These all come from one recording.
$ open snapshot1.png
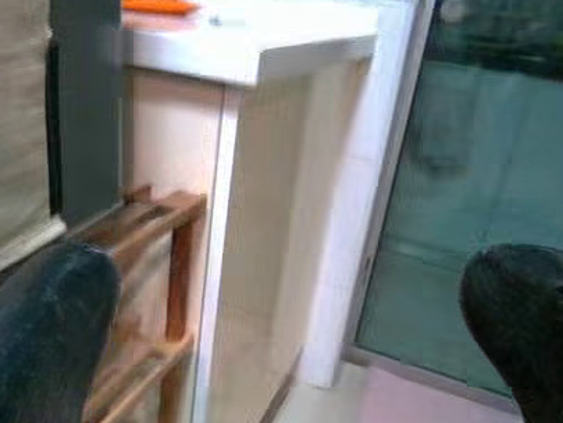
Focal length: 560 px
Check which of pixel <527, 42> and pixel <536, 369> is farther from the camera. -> pixel <527, 42>
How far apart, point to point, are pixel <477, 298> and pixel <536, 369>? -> 1.5 cm
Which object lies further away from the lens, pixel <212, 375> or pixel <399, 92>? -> pixel <399, 92>
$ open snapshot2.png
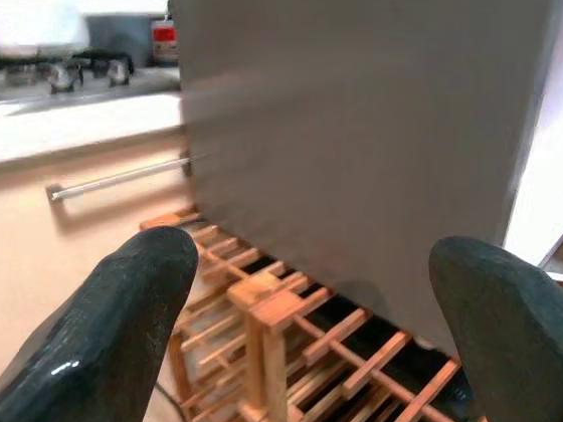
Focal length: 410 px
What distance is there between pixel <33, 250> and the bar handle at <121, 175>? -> 12.9 cm
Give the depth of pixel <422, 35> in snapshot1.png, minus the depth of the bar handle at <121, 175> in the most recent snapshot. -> 61.0 cm
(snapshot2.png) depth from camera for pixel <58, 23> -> 71.2 cm
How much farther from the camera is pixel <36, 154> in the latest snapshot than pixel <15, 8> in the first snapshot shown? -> 11.3 cm
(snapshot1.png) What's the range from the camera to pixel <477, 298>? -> 9.6 cm
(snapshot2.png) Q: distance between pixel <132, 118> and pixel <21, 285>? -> 23.3 cm
